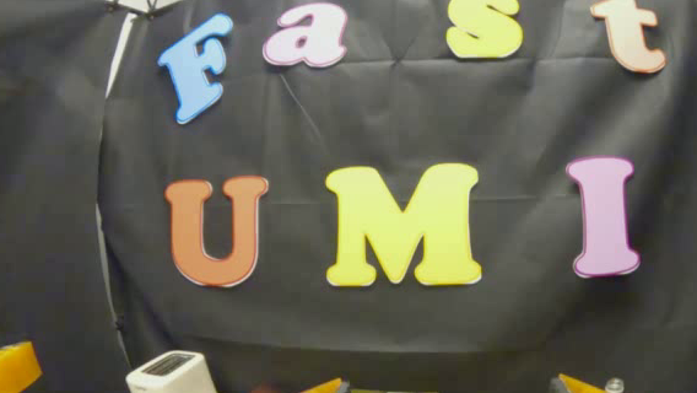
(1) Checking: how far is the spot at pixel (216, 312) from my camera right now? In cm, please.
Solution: 90.3cm, roughly.
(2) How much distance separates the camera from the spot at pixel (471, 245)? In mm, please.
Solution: Depth: 788mm.
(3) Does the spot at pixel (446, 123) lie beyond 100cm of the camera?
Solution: no
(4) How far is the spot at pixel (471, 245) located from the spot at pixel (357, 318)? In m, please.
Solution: Approximately 0.312m.
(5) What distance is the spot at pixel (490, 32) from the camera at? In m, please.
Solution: Maybe 0.820m.
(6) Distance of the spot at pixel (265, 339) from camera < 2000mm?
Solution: yes
